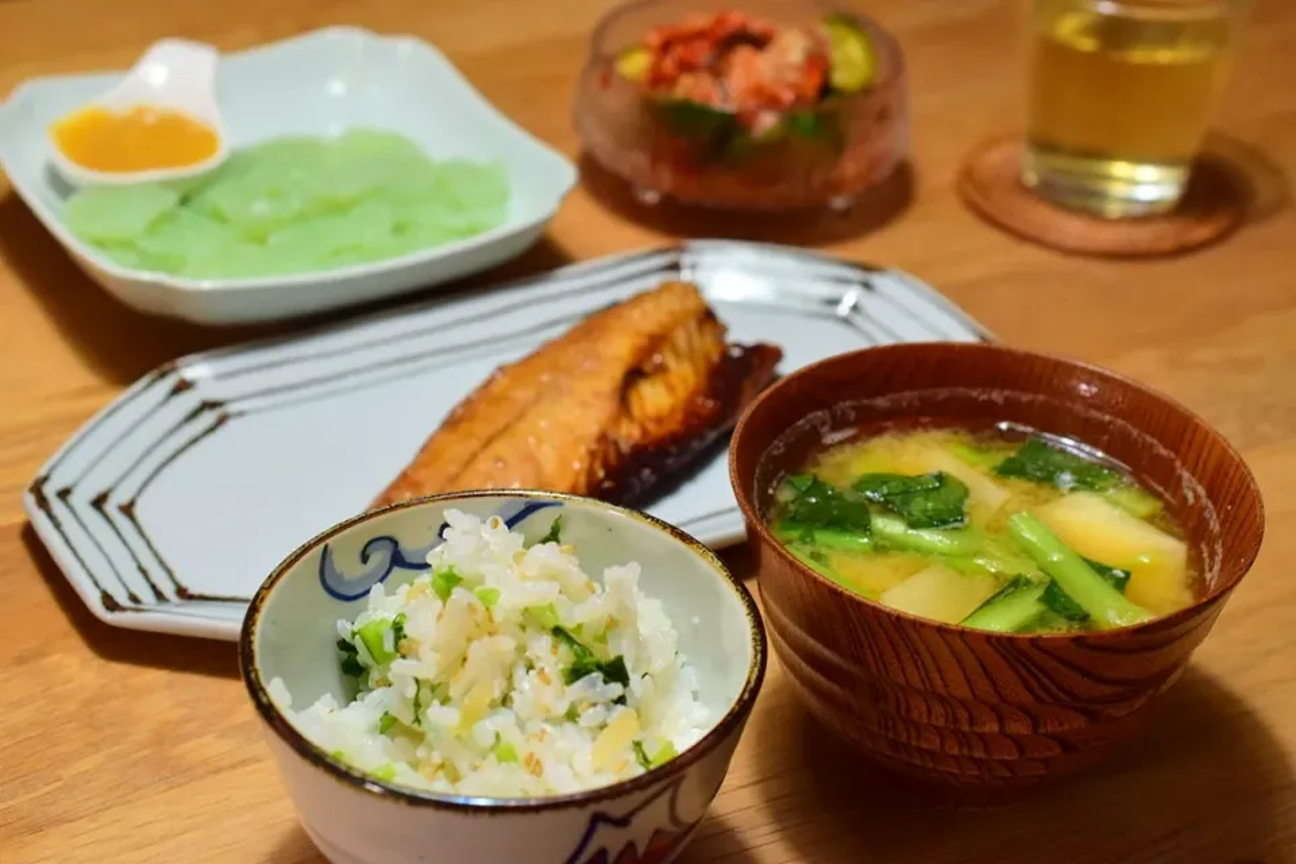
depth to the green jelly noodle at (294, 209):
0.617 m
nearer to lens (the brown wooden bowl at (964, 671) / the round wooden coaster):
The brown wooden bowl
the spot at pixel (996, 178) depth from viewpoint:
0.711 m
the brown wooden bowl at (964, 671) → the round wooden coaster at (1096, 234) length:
0.305 m
